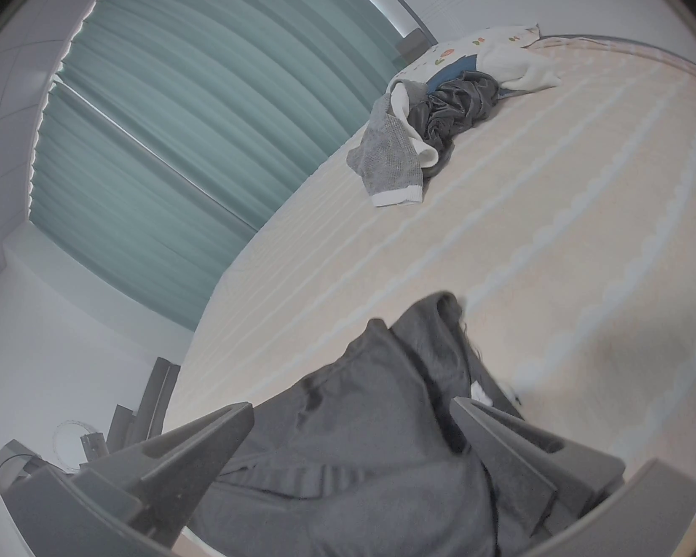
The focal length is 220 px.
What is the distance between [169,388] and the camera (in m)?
1.677

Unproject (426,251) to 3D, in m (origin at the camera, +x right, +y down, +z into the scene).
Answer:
(0.089, -0.031, 0.239)

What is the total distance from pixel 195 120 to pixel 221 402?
166.8 cm

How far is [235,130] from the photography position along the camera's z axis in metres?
1.199

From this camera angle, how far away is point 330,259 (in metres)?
0.384

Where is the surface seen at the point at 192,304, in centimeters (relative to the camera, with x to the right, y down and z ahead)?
(-168.7, 25.8, 204.9)

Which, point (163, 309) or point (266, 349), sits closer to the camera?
point (266, 349)

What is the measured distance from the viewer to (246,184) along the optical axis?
1447 millimetres

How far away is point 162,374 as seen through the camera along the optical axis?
1709mm

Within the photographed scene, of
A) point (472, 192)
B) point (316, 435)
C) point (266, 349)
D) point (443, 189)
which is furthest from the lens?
point (266, 349)

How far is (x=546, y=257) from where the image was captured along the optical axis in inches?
5.49

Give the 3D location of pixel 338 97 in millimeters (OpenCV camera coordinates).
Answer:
(-60, -1163, 1182)

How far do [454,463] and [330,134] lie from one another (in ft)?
5.409

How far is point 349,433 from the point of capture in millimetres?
155

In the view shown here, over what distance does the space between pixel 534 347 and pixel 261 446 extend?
0.308 m

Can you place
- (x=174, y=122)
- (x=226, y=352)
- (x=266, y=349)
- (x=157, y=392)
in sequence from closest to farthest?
(x=266, y=349), (x=226, y=352), (x=174, y=122), (x=157, y=392)

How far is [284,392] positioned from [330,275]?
0.189 meters

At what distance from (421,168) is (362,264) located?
0.551 feet

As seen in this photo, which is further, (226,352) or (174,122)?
(174,122)

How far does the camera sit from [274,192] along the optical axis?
1522mm

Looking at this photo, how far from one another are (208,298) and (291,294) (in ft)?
6.929

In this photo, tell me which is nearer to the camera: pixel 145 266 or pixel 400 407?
pixel 400 407

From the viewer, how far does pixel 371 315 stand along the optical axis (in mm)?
240
